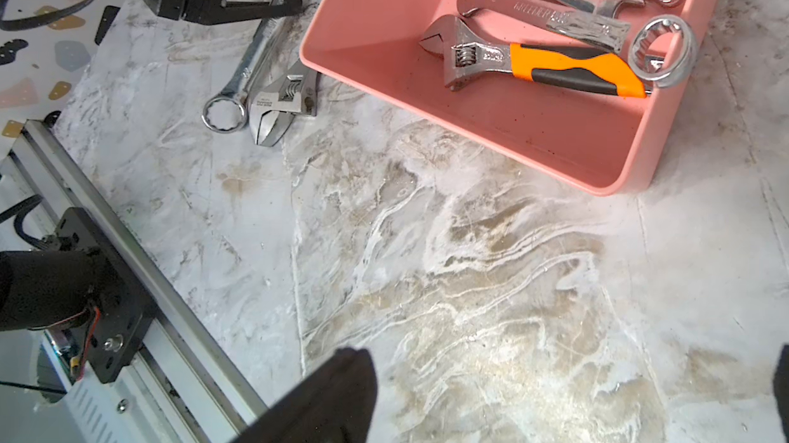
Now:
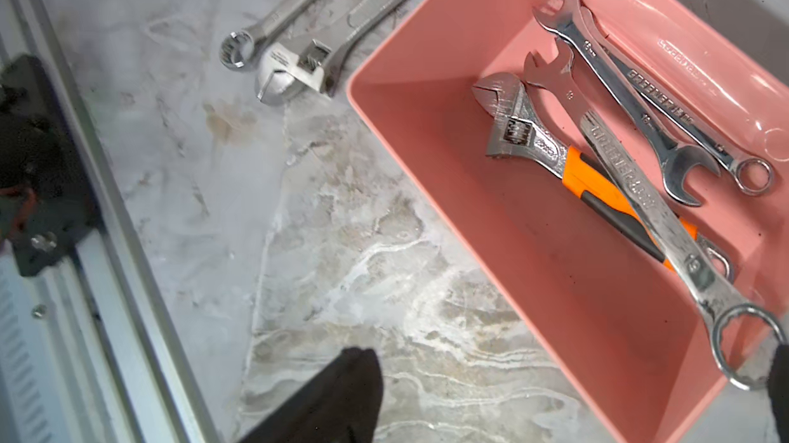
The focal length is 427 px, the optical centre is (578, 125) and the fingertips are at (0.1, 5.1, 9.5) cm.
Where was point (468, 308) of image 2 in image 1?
[473, 223]
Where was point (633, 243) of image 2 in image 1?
[587, 91]
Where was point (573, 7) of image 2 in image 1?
out of view
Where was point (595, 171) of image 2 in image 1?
[537, 50]
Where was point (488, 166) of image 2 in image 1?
[451, 96]
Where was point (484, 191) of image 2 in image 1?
[454, 115]
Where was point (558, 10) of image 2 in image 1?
out of view
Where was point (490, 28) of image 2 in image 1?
out of view
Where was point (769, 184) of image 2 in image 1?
out of view
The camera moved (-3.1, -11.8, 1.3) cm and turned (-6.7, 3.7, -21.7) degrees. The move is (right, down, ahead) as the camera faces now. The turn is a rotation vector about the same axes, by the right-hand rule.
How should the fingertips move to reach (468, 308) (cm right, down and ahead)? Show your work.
In image 1: (473, 223)
Lens distortion: small
Corrected for the turn = (473, 223) rotated by (6.7, -3.7, 21.7) degrees = (426, 123)
Disparity in y = 123 - 308 = -185 px
Pixels from centre = 123 - 125 = -2 px
Depth = (focal length · move down - pixels from centre · move ahead) / disparity = (427 · (-11.8) - (-2) · 1.3) / (-185) = (-5038.6 - (-2.6)) / (-185) = -5036 / (-185) = 27.2 cm
Right of the camera ≈ -7.0 cm
Down from the camera ≈ 10.9 cm
Offset = (right, down, depth) - fingertips = (-7.0, 10.9, 27.2) - (0.1, 5.1, 9.5) = (-7.1, 5.8, 17.7) cm
Between the fingers? no
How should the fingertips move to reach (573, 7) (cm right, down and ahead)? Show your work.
In image 1: out of view, so can't triangulate
Depth by eye ≈ 30.6 cm
Right of the camera ≈ -0.3 cm
Down from the camera ≈ -7.8 cm
Offset = (right, down, depth) - fingertips = (-0.3, -7.8, 30.6) - (0.1, 5.1, 9.5) = (-0.4, -12.9, 21.1) cm
Between the fingers? no
